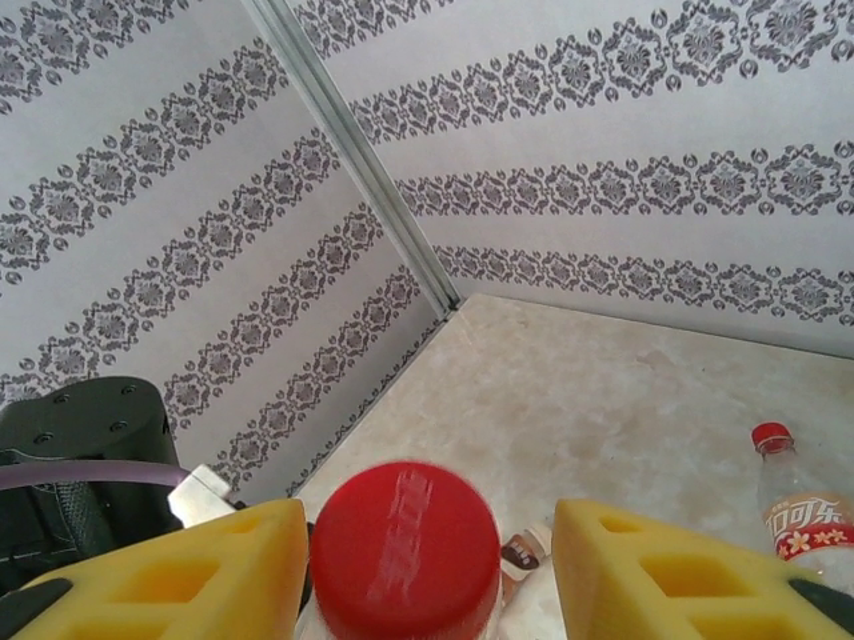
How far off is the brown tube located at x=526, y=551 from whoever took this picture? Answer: It's 509 mm away.
